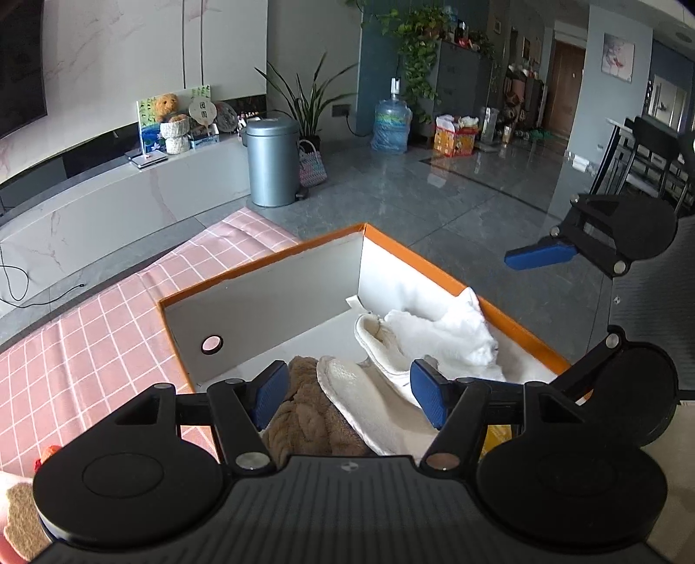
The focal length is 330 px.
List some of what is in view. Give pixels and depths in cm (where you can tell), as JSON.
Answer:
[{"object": "grey bin", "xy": [272, 161], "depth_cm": 132.8}, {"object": "pink checked cloth", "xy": [109, 330], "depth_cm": 32.0}, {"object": "white cloth", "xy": [448, 334]}, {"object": "water jug", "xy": [391, 126]}, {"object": "brown plush", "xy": [304, 412]}, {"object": "cream slipper", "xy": [361, 391]}]

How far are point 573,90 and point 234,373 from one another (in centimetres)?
642.0

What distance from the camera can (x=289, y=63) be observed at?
153.8 cm

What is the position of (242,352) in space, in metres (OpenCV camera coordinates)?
(-0.102, 0.058, 0.293)

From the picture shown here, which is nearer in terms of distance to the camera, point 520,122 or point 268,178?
point 268,178

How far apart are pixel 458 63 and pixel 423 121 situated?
2.145 ft

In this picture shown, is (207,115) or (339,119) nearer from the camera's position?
(207,115)

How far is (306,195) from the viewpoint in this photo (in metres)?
1.575

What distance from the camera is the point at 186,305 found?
22.6cm

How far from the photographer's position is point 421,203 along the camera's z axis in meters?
1.584

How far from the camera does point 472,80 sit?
235.8 cm

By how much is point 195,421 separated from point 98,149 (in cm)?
163.1

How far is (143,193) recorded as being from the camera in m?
1.134

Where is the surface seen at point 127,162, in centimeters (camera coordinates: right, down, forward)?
(-106.5, -61.6, 118.8)

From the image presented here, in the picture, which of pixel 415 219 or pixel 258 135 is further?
pixel 415 219

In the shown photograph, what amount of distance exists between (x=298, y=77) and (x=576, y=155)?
11.817ft

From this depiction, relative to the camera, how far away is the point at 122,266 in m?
1.085

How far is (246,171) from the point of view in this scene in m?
1.479
